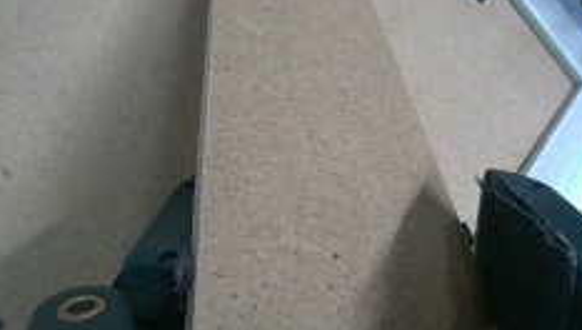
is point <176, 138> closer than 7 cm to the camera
nope
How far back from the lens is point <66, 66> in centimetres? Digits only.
13
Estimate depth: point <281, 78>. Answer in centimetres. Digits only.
10
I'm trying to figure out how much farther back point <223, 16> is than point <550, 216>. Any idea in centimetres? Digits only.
3
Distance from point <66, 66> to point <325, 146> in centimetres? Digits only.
7
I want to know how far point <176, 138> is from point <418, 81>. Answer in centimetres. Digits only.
9
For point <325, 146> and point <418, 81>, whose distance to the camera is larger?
point <418, 81>
